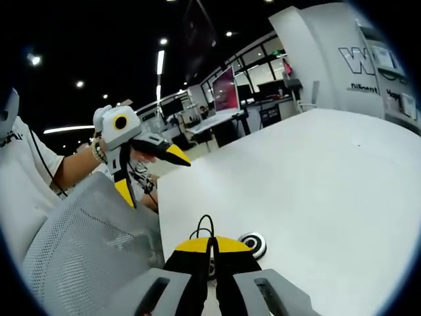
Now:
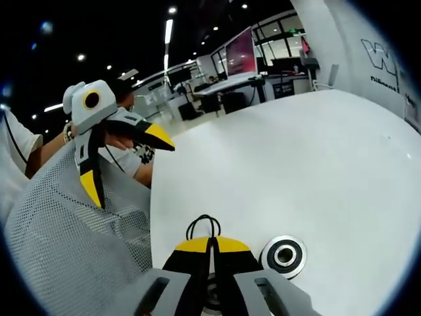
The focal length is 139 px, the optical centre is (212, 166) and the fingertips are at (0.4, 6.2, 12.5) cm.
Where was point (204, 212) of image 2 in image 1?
[206, 213]
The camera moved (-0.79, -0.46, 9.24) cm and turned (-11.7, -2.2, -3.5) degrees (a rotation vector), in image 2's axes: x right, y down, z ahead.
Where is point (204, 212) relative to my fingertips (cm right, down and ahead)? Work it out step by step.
Match in image 1: (206, 213)
Lens distortion: too large to triangulate
Estimated depth ≈ 17.4 cm
Right of the camera ≈ -1.0 cm
Down from the camera ≈ 6.1 cm
From the fingertips = (right, down, depth) − fingertips = (-1.0, 6.1, 17.4) − (0.4, 6.2, 12.5) = (-1.4, -0.1, 4.9) cm
Is that point where the fingertips would close? no
